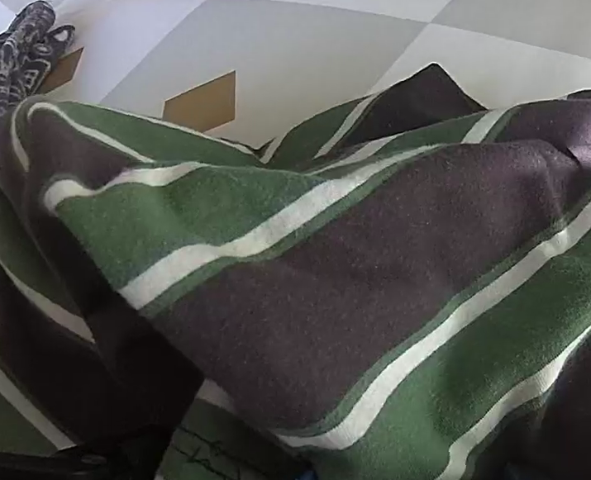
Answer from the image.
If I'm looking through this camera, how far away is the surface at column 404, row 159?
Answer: 13.8 cm
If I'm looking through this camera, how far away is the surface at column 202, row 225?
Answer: 12.6 cm
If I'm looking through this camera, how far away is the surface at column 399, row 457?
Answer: 13.1 cm
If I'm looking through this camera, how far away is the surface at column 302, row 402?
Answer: 12.8 cm
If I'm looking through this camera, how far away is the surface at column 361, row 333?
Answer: 13.1 cm
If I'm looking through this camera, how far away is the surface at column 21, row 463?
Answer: 13.6 cm
